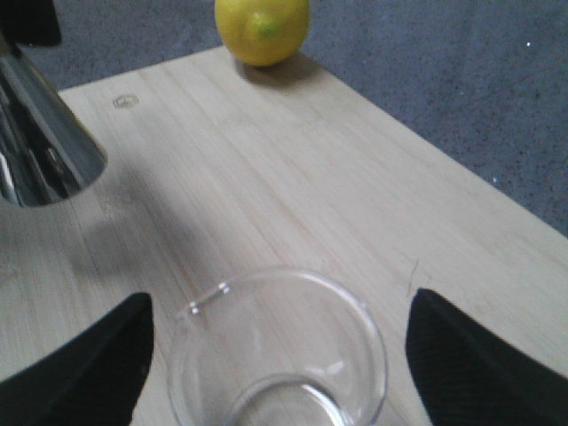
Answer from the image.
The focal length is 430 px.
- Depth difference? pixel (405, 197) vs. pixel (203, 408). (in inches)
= 2.8
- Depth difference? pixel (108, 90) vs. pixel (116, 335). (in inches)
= 8.9
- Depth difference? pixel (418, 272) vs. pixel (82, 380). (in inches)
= 4.4
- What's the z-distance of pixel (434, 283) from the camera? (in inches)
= 7.2
